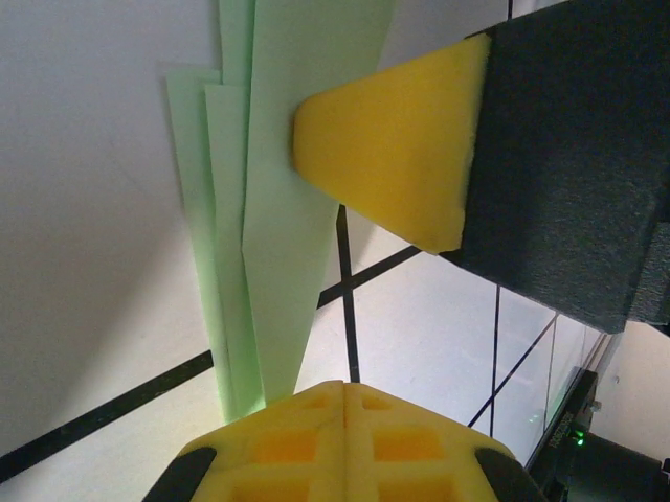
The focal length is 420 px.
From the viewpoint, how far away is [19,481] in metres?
0.061

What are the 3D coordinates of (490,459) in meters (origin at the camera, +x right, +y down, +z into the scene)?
(0.023, 0.031, 0.061)

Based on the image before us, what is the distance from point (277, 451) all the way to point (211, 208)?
0.045 m

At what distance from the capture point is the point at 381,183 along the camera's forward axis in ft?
0.235

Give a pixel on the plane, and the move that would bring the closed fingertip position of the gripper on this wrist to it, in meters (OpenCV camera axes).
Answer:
(277,261), offset (-0.013, -0.032, -0.004)

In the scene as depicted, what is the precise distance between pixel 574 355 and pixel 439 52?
360 mm

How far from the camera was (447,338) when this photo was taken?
159 millimetres

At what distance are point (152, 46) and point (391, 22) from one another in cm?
6.4

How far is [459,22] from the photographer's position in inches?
5.00

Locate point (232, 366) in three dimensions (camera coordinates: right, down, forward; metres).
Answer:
(-0.021, 0.024, 0.086)

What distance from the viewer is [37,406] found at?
61mm

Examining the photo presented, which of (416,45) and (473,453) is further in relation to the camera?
(416,45)

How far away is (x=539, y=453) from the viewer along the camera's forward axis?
1.010 ft

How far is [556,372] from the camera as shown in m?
0.308

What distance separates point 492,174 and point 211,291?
54mm

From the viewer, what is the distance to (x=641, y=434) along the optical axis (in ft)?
1.950

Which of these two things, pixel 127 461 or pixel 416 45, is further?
pixel 416 45

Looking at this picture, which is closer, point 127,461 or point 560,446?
point 127,461
